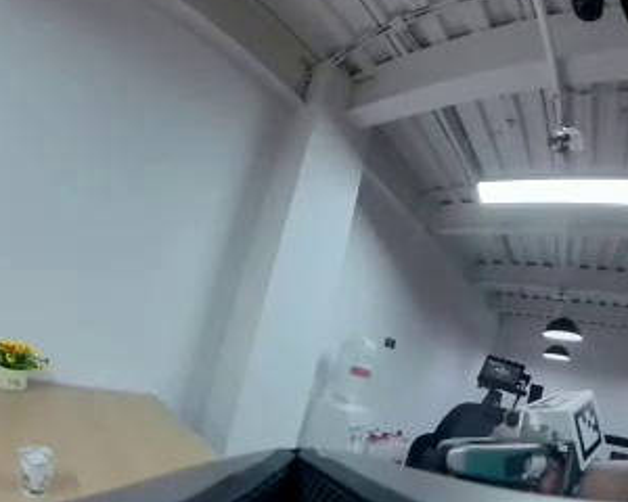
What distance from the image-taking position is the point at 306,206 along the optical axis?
1.796 m

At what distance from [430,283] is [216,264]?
277.7cm

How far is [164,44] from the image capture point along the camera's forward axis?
139.3cm

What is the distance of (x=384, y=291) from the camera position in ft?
9.442

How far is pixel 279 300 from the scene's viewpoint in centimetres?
162.8

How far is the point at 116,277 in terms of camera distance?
122.8 centimetres

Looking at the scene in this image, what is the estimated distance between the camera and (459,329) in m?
4.509

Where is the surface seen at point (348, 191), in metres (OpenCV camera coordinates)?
(0.226, -0.392, 2.090)

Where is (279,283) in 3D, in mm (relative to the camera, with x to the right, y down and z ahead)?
(-178, 167, 1632)

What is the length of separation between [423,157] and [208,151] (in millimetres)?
2009

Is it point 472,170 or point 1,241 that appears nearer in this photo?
point 1,241

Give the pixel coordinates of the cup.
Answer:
(38, 467)

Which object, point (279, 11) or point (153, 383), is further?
point (279, 11)

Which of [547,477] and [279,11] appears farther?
[279,11]

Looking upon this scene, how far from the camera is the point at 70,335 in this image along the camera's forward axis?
106.0 cm

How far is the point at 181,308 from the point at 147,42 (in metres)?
1.337

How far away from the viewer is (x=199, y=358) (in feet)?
5.003

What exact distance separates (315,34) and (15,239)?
199.0 cm

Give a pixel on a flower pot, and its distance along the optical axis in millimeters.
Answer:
(11, 362), 739 millimeters
